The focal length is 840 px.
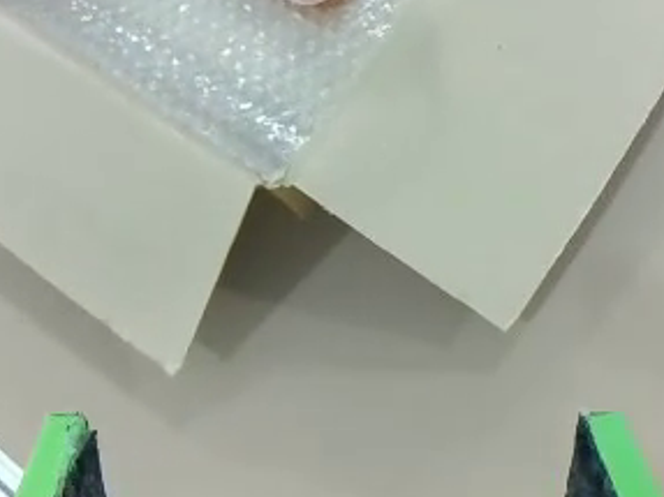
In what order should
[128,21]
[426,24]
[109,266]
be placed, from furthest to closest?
1. [128,21]
2. [109,266]
3. [426,24]

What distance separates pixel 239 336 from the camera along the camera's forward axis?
17.00 inches

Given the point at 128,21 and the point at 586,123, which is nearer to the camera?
the point at 586,123

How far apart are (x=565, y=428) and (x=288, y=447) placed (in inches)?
5.57

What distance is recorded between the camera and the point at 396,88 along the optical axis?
0.340 meters

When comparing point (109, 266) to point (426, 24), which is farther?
point (109, 266)

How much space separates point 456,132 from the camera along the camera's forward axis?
1.138ft

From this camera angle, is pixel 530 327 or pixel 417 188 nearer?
pixel 417 188

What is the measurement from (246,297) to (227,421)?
0.217 feet

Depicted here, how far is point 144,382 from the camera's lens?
43.7 cm

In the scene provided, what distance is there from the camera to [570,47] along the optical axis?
356 millimetres

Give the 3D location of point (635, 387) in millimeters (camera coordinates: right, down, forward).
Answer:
(151, 71, 398)

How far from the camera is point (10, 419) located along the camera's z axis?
448 millimetres

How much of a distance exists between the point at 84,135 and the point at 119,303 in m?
0.082

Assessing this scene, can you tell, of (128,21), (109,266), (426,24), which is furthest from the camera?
(128,21)

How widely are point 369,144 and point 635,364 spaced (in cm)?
18.0

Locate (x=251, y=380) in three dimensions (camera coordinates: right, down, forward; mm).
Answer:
(-42, 68, 428)

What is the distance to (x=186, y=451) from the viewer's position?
0.430 metres

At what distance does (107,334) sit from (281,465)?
0.118 meters

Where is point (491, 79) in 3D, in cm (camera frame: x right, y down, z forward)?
(6.8, -7.2, 34.8)

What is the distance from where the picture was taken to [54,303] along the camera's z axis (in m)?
0.450

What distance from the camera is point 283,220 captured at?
43.5 centimetres
